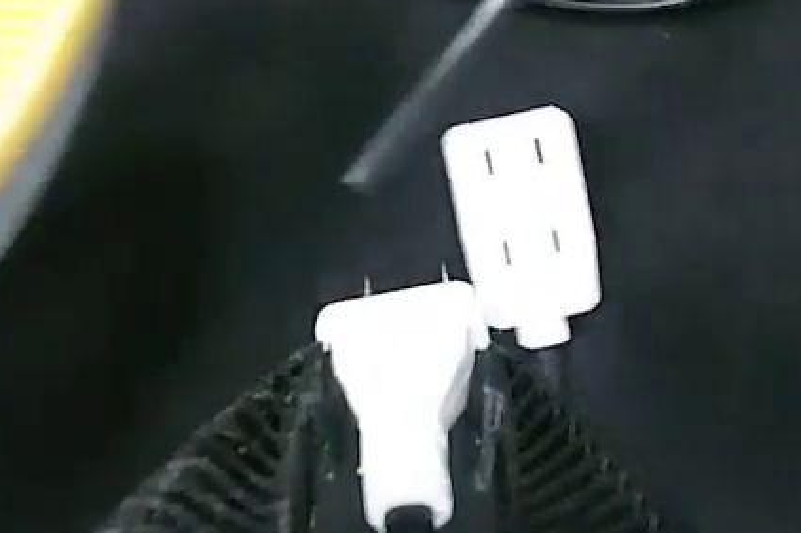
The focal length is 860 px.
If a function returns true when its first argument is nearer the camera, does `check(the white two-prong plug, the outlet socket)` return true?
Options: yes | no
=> yes
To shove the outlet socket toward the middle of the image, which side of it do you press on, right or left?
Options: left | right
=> right
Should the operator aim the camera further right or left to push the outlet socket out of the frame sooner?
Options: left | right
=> left
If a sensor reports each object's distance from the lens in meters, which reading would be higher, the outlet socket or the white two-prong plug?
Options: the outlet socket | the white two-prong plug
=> the outlet socket
